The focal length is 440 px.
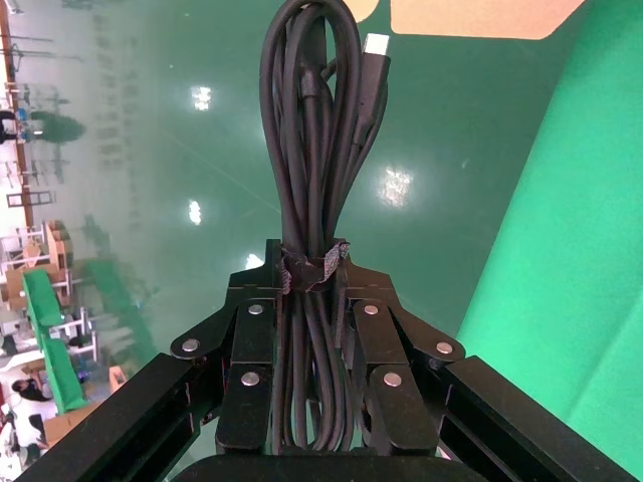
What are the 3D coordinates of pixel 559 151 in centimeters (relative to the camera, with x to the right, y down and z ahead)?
(20.3, -7.7, 39.3)

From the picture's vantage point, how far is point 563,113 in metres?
0.39

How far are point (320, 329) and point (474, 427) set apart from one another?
0.200 feet

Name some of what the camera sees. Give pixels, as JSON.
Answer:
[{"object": "data cable", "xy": [317, 119]}]

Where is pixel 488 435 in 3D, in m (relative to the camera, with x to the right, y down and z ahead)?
(0.035, 0.041, 0.095)

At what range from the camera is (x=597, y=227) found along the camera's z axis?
38.1cm

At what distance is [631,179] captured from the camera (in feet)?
1.17

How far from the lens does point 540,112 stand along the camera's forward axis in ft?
1.30

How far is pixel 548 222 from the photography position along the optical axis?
41.1cm

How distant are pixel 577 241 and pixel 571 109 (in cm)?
11.1

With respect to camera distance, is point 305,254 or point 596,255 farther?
point 596,255

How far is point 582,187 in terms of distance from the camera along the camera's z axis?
1.262 feet

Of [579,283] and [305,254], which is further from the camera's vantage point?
[579,283]

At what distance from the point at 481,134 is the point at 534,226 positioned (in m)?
0.10

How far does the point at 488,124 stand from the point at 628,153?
0.12 meters

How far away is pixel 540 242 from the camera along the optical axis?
1.378 ft

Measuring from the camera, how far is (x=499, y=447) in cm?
9.3
